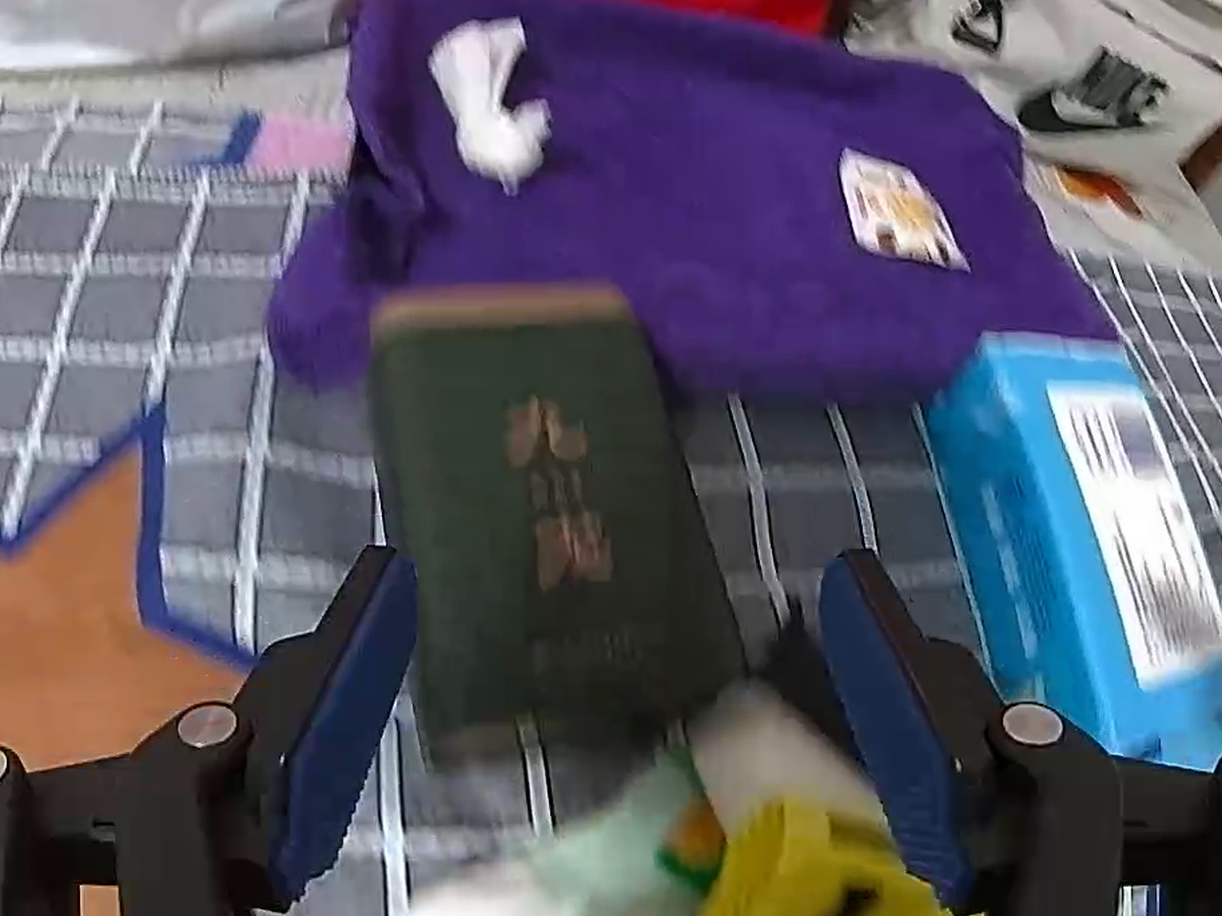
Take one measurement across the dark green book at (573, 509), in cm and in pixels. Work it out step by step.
Physical size ≈ 7.8 cm
Edge pixels: (392, 541), (695, 488)
Size in pixels = √((695 - 392)² + (541 - 488)²) = 308 px
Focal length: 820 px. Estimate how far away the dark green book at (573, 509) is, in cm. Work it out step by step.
Distance from the camera = focal length × physical size / size in pixels = 820 × 7.8 / 308 = 20.8 cm
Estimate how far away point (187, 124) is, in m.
0.318
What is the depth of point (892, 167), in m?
0.420
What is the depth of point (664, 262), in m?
0.338
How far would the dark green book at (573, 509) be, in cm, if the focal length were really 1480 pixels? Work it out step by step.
Distance from the camera = focal length × physical size / size in pixels = 1480 × 7.8 / 308 = 37.5 cm
